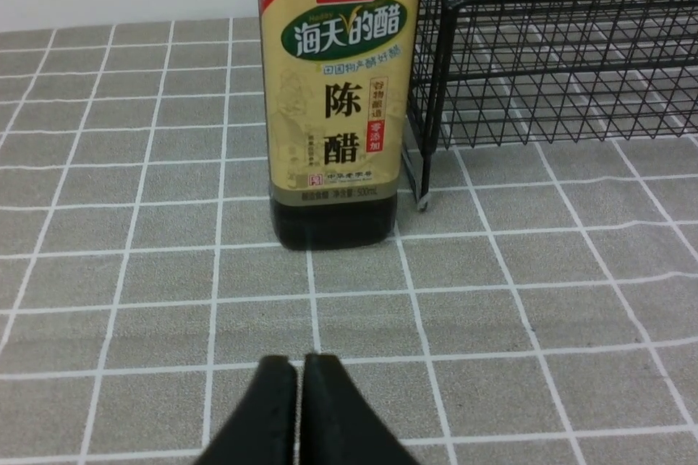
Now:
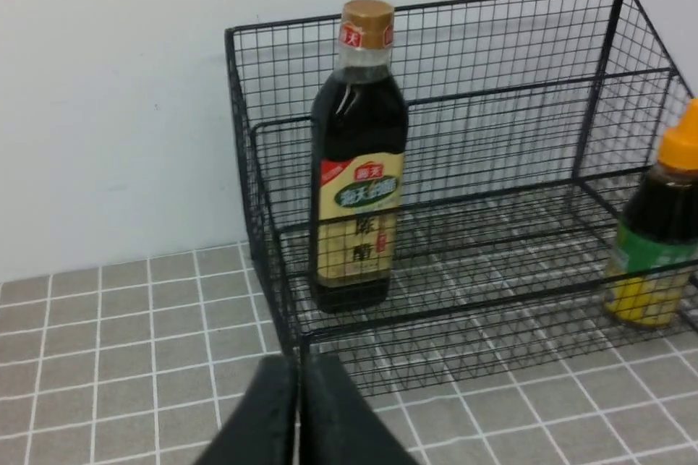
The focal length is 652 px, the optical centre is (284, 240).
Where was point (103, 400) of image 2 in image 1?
[160, 144]
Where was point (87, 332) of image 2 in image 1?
[149, 82]
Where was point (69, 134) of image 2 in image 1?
out of view
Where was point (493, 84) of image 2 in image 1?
out of view
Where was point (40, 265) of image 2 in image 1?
[101, 14]
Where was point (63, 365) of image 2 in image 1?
[117, 109]
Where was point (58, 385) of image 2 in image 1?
[109, 125]
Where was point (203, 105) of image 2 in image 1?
out of view
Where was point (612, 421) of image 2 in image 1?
out of view
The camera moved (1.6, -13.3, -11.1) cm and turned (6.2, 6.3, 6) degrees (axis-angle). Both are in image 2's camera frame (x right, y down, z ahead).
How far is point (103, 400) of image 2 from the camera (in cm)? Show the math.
Match in image 1: (160, 144)
Lens distortion: small
Without the rotation = (160, 144) rotated by (-6.2, -6.3, -6) degrees = (79, 231)
Parallax in y = 231 − 400 = -169 px
Pixels from centre = 231 − 240 = -9 px
Depth = (focal length × move down − pixels from centre × move ahead) ÷ parallax = (652 × (-13.3) − (-9) × (-11.1)) ÷ (-169) = (-8671.6 − 99.9) ÷ (-169) = -8771.5 ÷ (-169) = 51.9 cm
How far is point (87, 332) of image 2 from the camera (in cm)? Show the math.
Match in image 1: (149, 82)
Lens distortion: small
Without the rotation = (149, 82) rotated by (-6.2, -6.3, -6) degrees = (63, 170)
Parallax in y = 170 − 332 = -162 px
Pixels from centre = 170 − 240 = -70 px
Depth = (focal length × move down − pixels from centre × move ahead) ÷ parallax = (652 × (-13.3) − (-70) × (-11.1)) ÷ (-162) = (-8671.6 − 777) ÷ (-162) = -9448.6 ÷ (-162) = 58.3 cm
